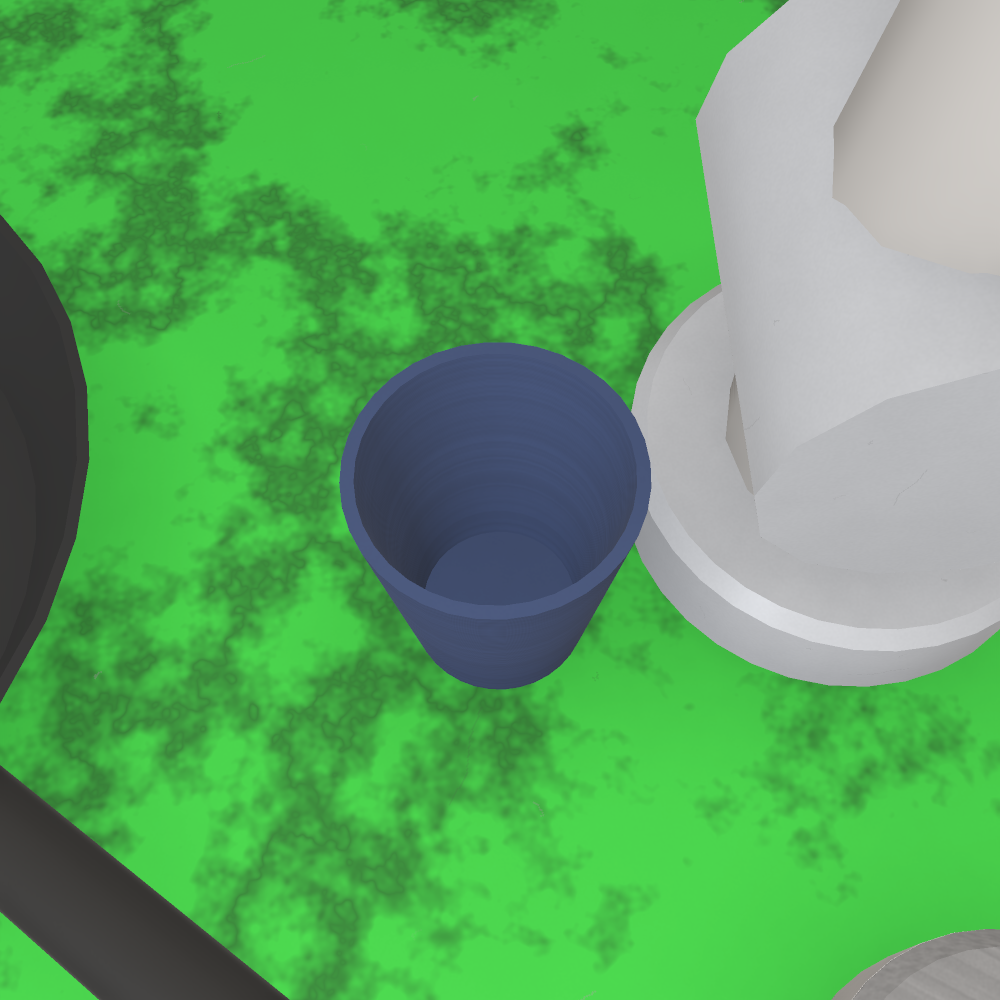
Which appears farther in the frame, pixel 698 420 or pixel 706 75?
pixel 706 75

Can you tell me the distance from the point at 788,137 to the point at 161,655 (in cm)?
20.1

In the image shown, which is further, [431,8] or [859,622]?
[431,8]

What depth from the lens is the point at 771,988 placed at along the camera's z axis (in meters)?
0.287

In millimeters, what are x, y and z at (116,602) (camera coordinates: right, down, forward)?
(-103, 27, 331)

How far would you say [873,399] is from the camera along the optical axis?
8.11 inches

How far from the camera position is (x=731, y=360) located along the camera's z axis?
32.1cm

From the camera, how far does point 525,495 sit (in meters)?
0.318

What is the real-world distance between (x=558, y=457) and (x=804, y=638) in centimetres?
7.2

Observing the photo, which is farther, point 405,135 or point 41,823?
point 405,135

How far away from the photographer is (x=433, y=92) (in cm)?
41.0

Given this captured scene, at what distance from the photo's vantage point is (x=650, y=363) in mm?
324

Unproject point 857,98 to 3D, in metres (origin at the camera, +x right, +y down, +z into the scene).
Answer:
(0.063, -0.071, 0.218)

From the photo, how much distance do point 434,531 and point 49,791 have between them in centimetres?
11.6

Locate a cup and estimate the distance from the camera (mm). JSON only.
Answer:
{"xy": [496, 504], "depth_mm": 323}

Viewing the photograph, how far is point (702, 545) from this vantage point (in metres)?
0.298

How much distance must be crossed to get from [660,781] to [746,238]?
13.8 cm

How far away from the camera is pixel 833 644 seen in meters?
0.290
